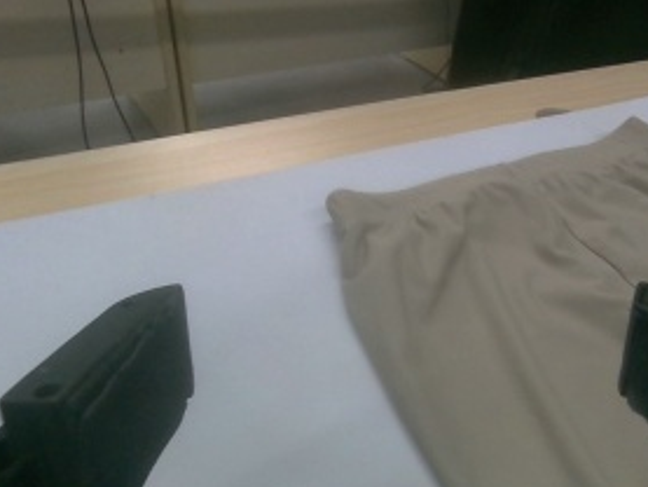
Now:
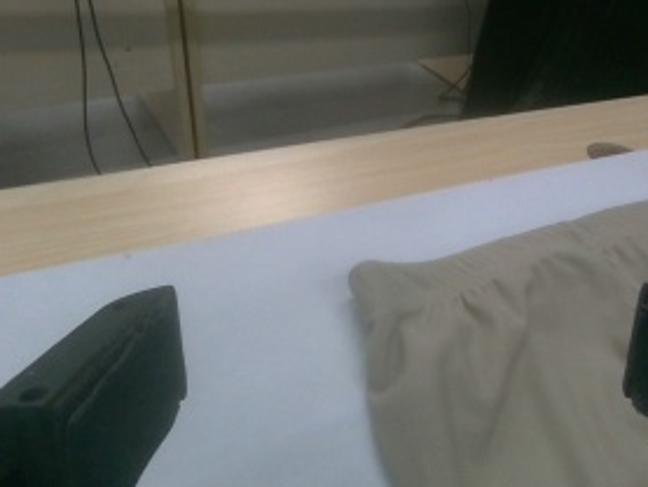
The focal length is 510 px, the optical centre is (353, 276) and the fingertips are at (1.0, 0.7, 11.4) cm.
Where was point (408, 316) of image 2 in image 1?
[372, 227]
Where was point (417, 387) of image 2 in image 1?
[379, 275]
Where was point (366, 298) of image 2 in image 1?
[339, 215]
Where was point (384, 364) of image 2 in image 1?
[354, 259]
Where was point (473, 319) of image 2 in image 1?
[423, 228]
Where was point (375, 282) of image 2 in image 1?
[347, 203]
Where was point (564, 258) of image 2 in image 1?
[498, 186]
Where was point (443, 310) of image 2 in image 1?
[399, 223]
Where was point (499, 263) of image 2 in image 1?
[446, 191]
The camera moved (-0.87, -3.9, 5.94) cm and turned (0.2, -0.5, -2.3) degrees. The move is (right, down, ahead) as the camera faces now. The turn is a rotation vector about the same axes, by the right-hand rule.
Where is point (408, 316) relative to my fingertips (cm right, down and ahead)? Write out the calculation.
In image 1: (372, 227)
Lens distortion: small
Without the rotation = (372, 227) rotated by (-0.2, 0.5, 2.3) degrees = (378, 230)
Shift in y = 230 − 316 = -86 px
Pixels from centre = 230 − 276 = -46 px
Depth = (focal length × move down − pixels from centre × move ahead) ÷ shift = (510 × (-3.9) − (-46) × 5.94) ÷ (-86) = (-1989 − (-273.24)) ÷ (-86) = -1715.76 ÷ (-86) = 20.0 cm
Right of the camera = (x − centre x) × depth ÷ focal length = (408 − 353) × 20.0 ÷ 510 = 2.2 cm
Down from the camera = (y − centre y) × depth ÷ focal length = (316 − 276) × 20.0 ÷ 510 = 1.6 cm
From the fingertips = (right, down, depth) − fingertips = (2.2, 1.6, 20.0) − (1.0, 0.7, 11.4) = (1.2, 0.9, 8.6) cm
Between the fingers? no
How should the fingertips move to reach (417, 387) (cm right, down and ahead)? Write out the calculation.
In image 1: (379, 275)
Lens distortion: small
Without the rotation = (379, 275) rotated by (-0.2, 0.5, 2.3) degrees = (383, 278)
Shift in y = 278 − 387 = -109 px
Pixels from centre = 278 − 276 = 2 px
Depth = (focal length × move down − pixels from centre × move ahead) ÷ shift = (510 × (-3.9) − 2 × 5.94) ÷ (-109) = (-1989 − 11.88) ÷ (-109) = -2000.88 ÷ (-109) = 18.4 cm
Right of the camera = (x − centre x) × depth ÷ focal length = (417 − 353) × 18.4 ÷ 510 = 2.3 cm
Down from the camera = (y − centre y) × depth ÷ focal length = (387 − 276) × 18.4 ÷ 510 = 4.0 cm
From the fingertips = (right, down, depth) − fingertips = (2.3, 4.0, 18.4) − (1.0, 0.7, 11.4) = (1.3, 3.3, 7.0) cm
Between the fingers? no
